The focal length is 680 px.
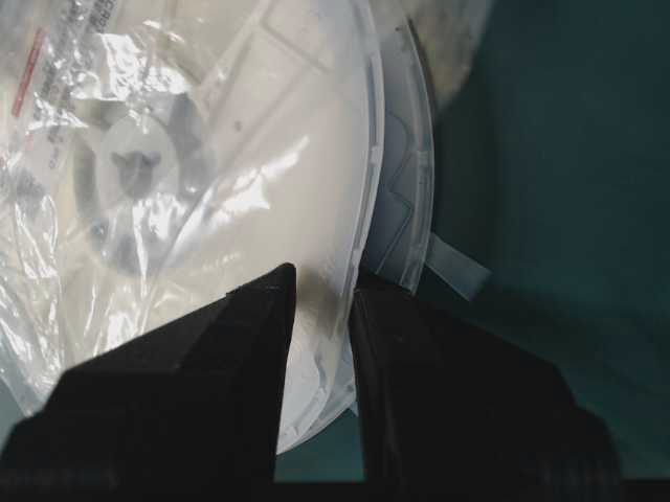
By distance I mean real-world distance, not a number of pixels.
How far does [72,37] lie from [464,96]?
12.4cm

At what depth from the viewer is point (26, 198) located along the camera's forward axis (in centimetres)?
22.6

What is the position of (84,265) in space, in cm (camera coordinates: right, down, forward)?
(-7.8, 0.1, 21.5)

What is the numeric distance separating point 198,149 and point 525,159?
0.092m

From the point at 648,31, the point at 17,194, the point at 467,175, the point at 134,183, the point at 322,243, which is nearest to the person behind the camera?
the point at 648,31

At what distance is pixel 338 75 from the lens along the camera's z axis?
168mm

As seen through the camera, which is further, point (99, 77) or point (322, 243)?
point (99, 77)

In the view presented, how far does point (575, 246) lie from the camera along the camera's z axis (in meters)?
0.138

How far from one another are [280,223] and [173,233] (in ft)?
0.116

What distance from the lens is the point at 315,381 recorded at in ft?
0.576

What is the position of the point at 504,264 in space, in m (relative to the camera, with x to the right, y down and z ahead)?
(0.037, 0.001, 0.146)

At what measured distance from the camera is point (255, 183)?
0.599 feet

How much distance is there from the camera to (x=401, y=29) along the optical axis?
0.165 m

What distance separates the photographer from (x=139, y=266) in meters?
0.200

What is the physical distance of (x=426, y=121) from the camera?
0.165 m

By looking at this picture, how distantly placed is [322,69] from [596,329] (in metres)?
0.089

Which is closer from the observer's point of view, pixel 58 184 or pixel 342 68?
pixel 342 68

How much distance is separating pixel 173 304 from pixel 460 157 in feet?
0.308

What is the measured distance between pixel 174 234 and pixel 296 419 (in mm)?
63

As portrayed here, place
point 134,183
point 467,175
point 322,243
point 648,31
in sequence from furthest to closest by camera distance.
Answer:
point 134,183 > point 322,243 > point 467,175 > point 648,31

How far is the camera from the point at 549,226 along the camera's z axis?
0.461 feet

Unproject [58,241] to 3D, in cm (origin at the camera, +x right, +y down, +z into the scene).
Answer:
(-8.9, -0.7, 22.1)

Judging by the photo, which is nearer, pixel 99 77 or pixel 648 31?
pixel 648 31
